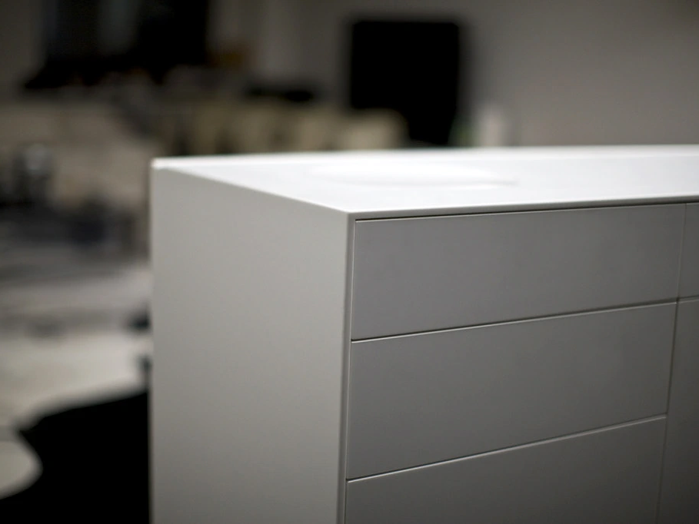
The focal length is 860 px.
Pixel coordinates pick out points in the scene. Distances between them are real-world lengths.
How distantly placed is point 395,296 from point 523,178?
2.19 ft

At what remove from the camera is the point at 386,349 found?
4.54 ft

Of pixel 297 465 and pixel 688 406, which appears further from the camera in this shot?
pixel 688 406

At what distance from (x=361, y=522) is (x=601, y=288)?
24.7 inches

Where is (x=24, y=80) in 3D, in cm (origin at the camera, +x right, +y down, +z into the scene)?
(-290, -162, 766)

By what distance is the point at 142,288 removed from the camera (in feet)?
17.0

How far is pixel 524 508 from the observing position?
1.61 meters

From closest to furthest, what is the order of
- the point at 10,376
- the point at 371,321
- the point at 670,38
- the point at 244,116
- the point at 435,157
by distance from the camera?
the point at 371,321, the point at 435,157, the point at 10,376, the point at 670,38, the point at 244,116

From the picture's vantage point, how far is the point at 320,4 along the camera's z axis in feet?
26.0

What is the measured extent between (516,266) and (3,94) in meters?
6.95

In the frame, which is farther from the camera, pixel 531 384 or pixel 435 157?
pixel 435 157

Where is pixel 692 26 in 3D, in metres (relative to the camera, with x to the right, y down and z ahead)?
(1.79, -1.23, 4.45)

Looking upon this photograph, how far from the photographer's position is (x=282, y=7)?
326 inches

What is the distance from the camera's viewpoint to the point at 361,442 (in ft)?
4.55

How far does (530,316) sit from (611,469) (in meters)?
0.42

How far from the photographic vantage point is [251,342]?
5.23 feet

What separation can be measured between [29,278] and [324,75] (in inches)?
147

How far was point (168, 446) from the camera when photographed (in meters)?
1.94

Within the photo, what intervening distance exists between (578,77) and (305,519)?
14.1 ft

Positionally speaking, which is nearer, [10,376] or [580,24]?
[10,376]

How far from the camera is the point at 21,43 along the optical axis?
7.68 m

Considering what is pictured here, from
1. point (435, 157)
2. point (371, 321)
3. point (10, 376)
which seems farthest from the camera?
point (10, 376)

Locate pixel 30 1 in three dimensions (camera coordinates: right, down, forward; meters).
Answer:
(-2.84, -2.33, 7.64)
